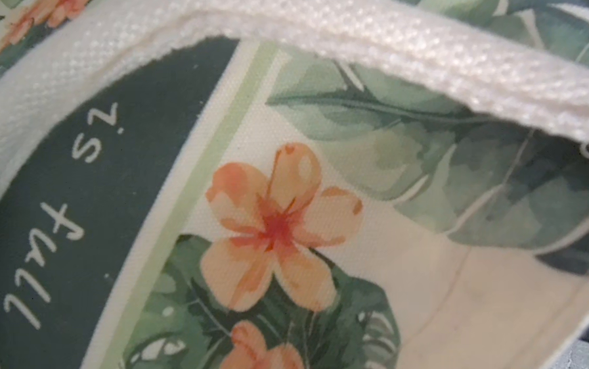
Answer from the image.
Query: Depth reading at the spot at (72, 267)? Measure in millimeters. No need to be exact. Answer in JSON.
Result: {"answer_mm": 129}
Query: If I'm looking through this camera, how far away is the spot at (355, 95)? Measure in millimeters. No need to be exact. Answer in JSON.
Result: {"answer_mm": 111}
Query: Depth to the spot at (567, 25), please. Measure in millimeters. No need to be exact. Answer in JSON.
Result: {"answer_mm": 96}
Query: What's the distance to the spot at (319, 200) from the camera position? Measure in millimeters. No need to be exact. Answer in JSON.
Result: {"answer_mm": 108}
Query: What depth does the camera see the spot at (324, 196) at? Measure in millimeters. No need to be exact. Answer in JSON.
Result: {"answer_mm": 108}
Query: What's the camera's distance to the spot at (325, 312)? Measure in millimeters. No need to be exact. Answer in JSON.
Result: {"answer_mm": 97}
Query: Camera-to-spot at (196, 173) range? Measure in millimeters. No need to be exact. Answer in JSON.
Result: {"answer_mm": 122}
